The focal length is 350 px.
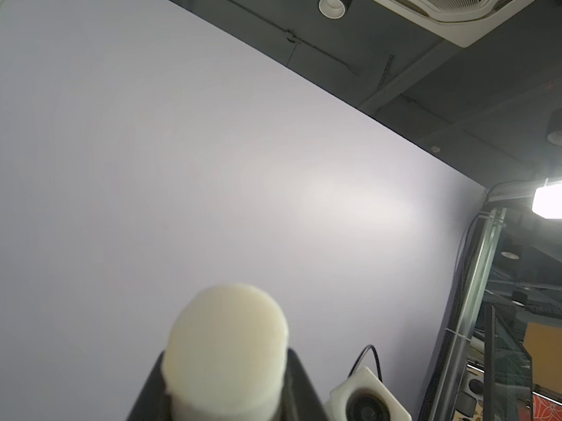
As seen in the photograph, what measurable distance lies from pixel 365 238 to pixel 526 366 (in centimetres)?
37.7

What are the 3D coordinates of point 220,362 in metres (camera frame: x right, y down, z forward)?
(-0.013, 0.028, 0.072)

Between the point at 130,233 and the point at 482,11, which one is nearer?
the point at 130,233

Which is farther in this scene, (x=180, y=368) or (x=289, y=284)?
(x=289, y=284)

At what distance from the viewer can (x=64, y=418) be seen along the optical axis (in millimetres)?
535

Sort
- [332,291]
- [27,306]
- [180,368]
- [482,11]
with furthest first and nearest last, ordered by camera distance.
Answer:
[482,11] > [332,291] > [27,306] > [180,368]

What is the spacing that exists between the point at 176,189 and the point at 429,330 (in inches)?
20.83

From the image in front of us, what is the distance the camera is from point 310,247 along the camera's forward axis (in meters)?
0.68

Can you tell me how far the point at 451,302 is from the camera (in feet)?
2.44

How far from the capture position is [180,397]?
0.226 feet

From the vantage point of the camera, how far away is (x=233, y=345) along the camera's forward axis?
0.07m

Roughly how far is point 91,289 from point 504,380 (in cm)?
65.3

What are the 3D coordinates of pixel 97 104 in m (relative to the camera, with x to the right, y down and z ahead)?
(-0.333, -0.179, 0.581)

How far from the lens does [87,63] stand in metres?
0.58

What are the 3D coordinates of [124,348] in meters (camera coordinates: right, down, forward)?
(-0.257, 0.208, 0.568)

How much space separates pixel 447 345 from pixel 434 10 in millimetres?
1732

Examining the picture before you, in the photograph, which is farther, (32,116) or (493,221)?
(493,221)

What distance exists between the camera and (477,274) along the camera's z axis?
743 mm

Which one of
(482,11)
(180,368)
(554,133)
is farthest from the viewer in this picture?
(554,133)

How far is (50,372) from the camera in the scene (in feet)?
1.75

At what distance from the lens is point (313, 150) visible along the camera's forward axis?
27.28 inches

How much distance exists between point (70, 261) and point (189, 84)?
36.0cm

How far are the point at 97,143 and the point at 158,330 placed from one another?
31.9cm
